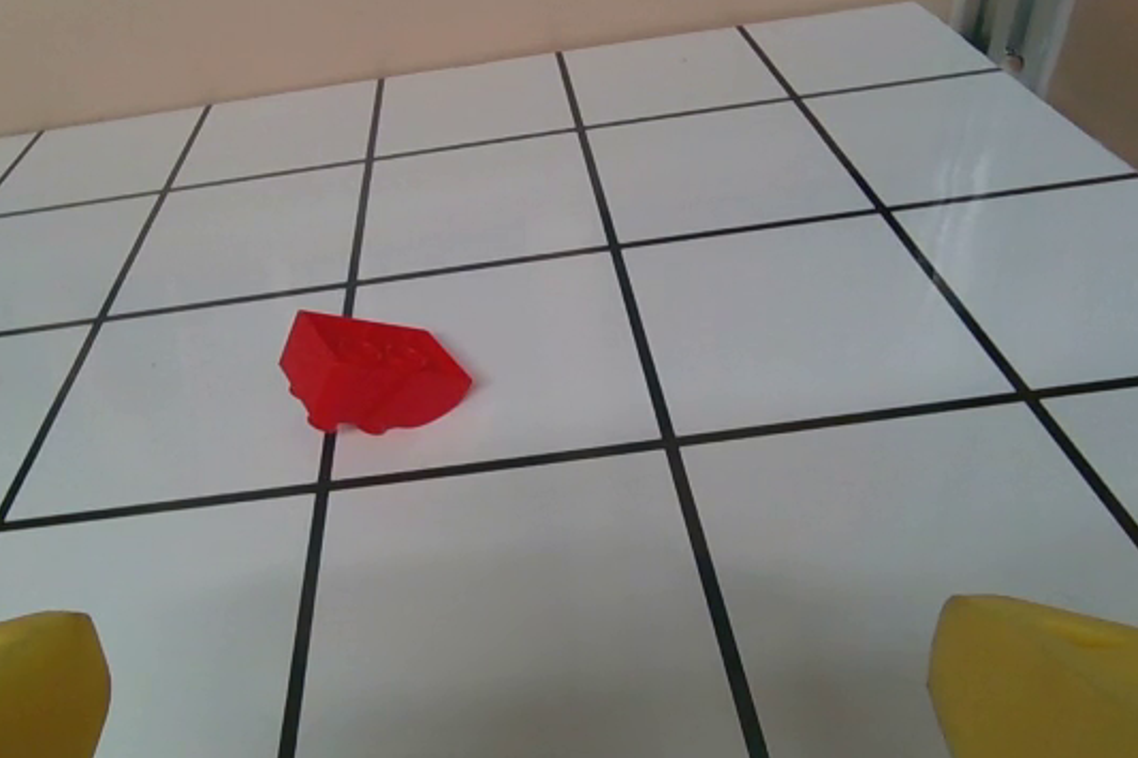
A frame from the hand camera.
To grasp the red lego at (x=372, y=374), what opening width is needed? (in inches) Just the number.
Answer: 1.3
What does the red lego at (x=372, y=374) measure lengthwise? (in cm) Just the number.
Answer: 5.6
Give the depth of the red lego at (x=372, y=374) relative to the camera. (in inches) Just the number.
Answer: 9.5
